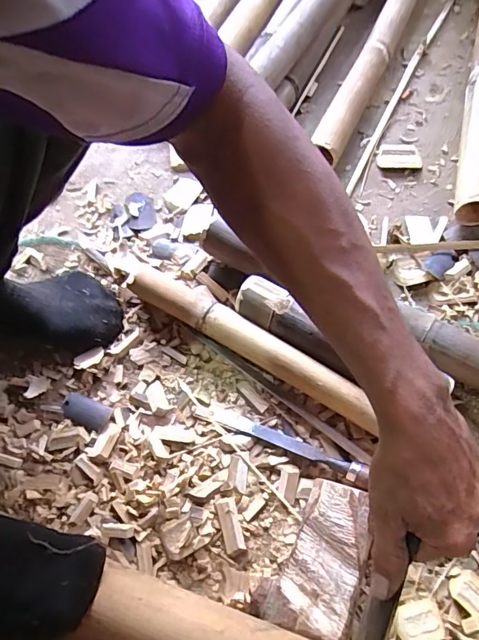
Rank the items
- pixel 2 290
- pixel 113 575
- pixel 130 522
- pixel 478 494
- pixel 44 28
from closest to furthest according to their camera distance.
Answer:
pixel 44 28 → pixel 478 494 → pixel 113 575 → pixel 130 522 → pixel 2 290

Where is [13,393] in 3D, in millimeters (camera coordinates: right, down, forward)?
(-268, 94, 564)

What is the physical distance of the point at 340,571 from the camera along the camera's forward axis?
0.40 metres

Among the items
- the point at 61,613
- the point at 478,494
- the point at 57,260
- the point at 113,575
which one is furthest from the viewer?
the point at 57,260

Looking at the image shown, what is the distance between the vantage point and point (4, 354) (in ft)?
1.99

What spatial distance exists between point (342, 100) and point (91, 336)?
20.00 inches

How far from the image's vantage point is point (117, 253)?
63.9 centimetres

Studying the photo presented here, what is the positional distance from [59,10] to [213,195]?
140 millimetres

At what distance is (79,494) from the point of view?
0.50 m

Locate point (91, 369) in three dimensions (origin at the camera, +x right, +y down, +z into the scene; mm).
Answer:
(-177, 66, 568)

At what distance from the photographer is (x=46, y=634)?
37.0cm

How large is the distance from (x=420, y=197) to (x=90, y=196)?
0.49 m

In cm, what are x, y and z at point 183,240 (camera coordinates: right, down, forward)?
(-7.5, -10.6, 66.0)

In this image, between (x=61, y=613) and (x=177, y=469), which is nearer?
(x=61, y=613)

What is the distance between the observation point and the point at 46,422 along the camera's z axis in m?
0.55

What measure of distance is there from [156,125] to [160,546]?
1.322 feet

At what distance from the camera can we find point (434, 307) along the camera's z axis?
56.6cm

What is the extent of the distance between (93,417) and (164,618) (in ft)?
0.81

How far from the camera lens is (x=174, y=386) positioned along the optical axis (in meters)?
0.56

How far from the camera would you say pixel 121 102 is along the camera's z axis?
0.808 feet

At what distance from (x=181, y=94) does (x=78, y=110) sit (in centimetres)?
5.3

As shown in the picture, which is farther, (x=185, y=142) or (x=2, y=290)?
(x=2, y=290)
